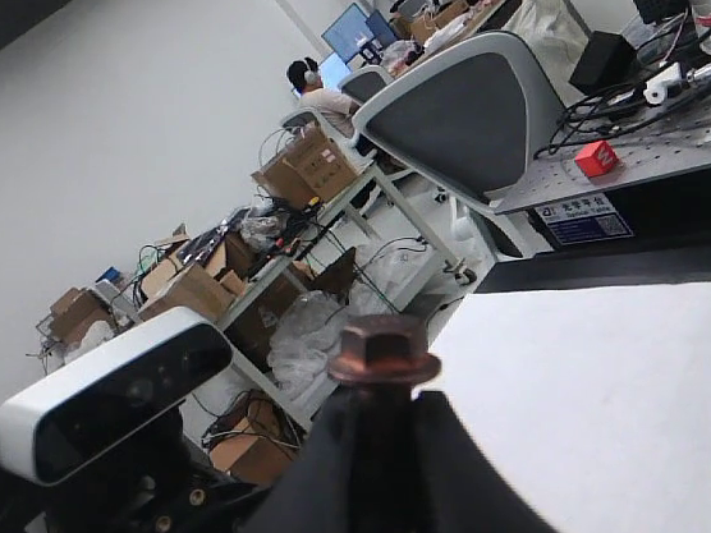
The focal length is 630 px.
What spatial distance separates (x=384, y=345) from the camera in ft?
0.341

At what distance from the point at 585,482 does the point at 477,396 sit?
0.178m

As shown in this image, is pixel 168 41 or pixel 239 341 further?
pixel 168 41

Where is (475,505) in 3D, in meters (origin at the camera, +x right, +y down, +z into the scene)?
(0.015, 0.030, 0.080)

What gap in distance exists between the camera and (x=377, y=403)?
4.10 inches

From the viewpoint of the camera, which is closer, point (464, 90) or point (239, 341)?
point (464, 90)

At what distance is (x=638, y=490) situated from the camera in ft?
1.421

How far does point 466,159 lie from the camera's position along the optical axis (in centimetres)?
124.8

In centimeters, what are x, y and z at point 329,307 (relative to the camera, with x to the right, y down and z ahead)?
(-9.9, 15.6, 239.3)

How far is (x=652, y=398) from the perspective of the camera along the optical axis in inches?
19.14

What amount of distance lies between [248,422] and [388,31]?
7.755ft

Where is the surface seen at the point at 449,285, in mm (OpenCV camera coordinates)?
(355, 72, 2353)

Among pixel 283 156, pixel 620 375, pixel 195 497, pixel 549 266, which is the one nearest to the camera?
pixel 195 497

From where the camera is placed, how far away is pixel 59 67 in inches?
127.80

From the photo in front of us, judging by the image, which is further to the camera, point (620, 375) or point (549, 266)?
point (549, 266)

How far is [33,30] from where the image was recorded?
10.482 feet

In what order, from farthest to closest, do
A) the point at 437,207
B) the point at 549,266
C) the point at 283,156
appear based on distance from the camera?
the point at 437,207 → the point at 283,156 → the point at 549,266

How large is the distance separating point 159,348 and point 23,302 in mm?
3402

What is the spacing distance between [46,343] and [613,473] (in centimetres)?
329.2

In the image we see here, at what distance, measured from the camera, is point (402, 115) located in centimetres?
119.8

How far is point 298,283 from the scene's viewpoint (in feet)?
8.203

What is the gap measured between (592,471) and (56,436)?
389mm

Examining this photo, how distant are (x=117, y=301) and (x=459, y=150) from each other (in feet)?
6.748
